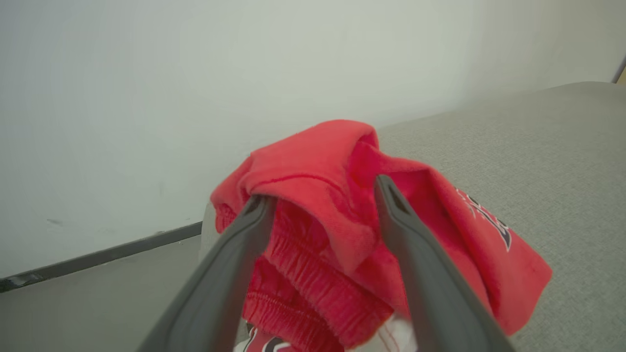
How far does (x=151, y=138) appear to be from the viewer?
598 millimetres

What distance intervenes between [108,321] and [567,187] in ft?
3.301

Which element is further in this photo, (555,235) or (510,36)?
(510,36)

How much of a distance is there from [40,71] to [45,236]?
48.7 centimetres

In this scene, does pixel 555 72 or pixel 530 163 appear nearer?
pixel 530 163

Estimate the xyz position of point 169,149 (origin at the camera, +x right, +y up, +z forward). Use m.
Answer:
(-0.370, 0.118, 0.628)

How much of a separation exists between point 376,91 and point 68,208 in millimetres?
915

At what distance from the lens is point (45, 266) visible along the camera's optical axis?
73.4cm

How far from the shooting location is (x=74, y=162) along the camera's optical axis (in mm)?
579

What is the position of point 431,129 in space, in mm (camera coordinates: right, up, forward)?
(203, 112, 412)

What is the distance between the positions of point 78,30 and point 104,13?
6.1cm

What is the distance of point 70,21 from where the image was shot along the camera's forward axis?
1.388 ft

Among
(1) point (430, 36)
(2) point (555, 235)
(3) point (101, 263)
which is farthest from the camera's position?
(3) point (101, 263)

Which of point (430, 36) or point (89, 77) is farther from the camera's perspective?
point (430, 36)

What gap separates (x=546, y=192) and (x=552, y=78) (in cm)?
87.4

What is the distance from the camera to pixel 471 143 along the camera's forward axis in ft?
1.192

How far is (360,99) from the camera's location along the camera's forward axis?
0.688m

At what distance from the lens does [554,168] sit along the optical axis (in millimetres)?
300

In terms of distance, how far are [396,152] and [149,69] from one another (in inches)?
21.09

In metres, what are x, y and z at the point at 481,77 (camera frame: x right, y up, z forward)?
(0.528, 0.365, 0.741)

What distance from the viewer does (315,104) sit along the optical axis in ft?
2.174

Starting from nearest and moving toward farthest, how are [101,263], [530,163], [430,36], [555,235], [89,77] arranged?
[555,235], [530,163], [89,77], [430,36], [101,263]

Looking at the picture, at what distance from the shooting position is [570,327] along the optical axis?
177mm
